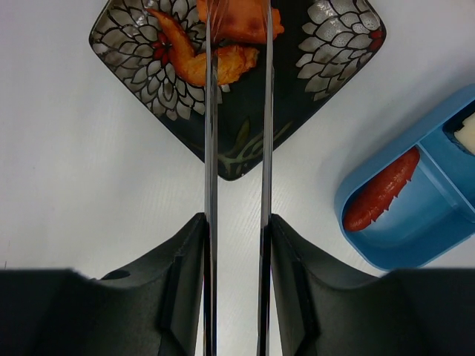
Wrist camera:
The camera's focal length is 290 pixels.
Q1. For alignment with the black flower-patterned plate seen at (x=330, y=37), what lateral step should the arm take in cm? Tell me briefly.
A1. It comes to 7.9 cm right.

Q2. 40 cm forward along the gripper axis — would that still leave it short of the black flower-patterned plate?
A2. no

